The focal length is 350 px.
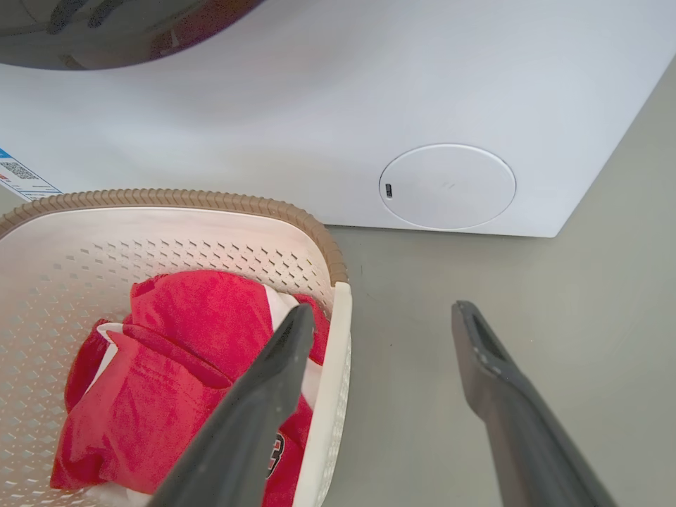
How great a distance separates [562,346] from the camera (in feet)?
0.906

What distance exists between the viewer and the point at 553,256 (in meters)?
0.317

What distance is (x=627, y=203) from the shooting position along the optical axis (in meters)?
0.323

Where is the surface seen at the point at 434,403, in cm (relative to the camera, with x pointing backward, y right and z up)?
(-28.3, 8.4, -13.1)

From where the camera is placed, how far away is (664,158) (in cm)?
33.7

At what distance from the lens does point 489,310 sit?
309mm

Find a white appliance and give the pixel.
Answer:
(278,105)

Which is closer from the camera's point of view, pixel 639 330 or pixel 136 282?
pixel 639 330

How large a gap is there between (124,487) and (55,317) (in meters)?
0.150

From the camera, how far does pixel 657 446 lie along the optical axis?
0.222 metres

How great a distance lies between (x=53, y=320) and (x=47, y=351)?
25 mm

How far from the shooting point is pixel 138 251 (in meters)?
0.317

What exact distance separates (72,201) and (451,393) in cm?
33.8

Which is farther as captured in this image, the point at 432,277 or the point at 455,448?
the point at 432,277

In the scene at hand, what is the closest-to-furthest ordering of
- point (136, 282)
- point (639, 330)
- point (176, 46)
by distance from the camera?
point (176, 46)
point (639, 330)
point (136, 282)

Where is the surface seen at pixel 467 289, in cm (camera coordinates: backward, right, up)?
(-32.5, 12.7, -3.5)

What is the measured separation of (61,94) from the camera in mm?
302

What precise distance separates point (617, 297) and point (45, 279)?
0.489 m
